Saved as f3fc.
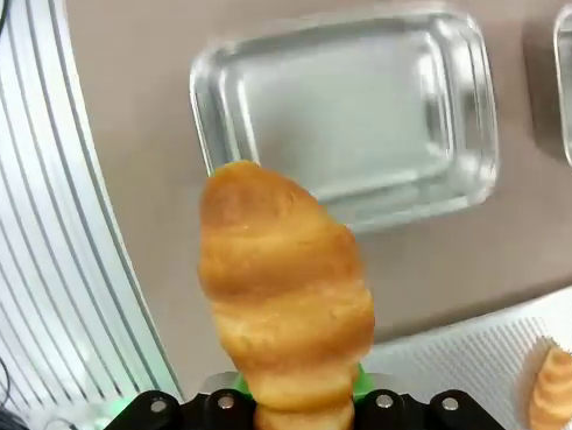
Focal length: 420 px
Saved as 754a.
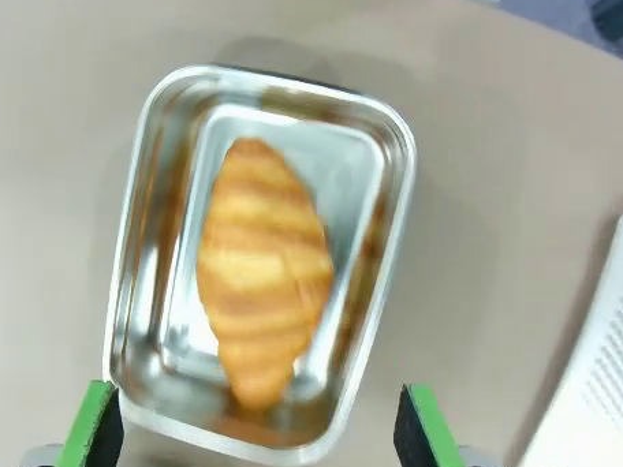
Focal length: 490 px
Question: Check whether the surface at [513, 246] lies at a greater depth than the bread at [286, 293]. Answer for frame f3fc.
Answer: Yes

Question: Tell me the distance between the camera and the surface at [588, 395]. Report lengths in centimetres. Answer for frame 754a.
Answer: About 27.1 cm

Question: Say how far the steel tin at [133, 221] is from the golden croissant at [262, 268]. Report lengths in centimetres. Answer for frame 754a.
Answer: About 6.7 cm

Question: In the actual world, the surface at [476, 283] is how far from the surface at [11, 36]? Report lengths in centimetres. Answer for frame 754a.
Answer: About 33.1 cm

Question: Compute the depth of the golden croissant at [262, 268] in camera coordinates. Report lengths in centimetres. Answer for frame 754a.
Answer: About 23.0 cm

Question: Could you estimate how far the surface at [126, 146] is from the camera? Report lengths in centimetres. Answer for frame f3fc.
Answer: About 29.7 cm

